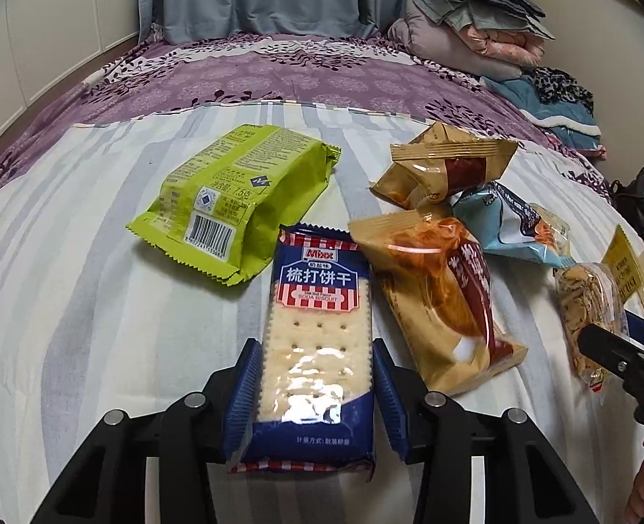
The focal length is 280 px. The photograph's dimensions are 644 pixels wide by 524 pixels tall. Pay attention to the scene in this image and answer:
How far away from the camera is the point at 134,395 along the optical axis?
10.0 cm

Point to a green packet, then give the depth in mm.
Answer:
(233, 203), 133 mm

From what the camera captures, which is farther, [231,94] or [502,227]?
[231,94]

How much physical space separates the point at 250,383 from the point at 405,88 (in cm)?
75.9

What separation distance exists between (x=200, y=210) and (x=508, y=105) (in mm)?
1158

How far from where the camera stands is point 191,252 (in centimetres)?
13.4

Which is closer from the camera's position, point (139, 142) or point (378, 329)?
point (378, 329)

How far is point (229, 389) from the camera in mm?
78

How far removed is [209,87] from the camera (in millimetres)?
496

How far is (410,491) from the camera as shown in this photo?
3.51 inches

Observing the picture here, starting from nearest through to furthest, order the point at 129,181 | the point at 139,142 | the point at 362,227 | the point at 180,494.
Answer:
the point at 180,494 < the point at 362,227 < the point at 129,181 < the point at 139,142

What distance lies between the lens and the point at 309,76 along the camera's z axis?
0.57 m

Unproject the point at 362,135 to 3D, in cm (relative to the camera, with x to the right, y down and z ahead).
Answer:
(4.5, -14.0, 28.9)

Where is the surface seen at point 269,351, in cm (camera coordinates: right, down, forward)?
(-2.0, 3.4, 10.5)

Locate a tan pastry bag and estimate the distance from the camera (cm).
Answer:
(440, 305), 11.5 cm

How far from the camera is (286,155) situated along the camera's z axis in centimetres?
16.3

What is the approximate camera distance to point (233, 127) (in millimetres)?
368

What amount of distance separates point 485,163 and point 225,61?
793mm

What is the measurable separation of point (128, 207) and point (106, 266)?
6.1 centimetres
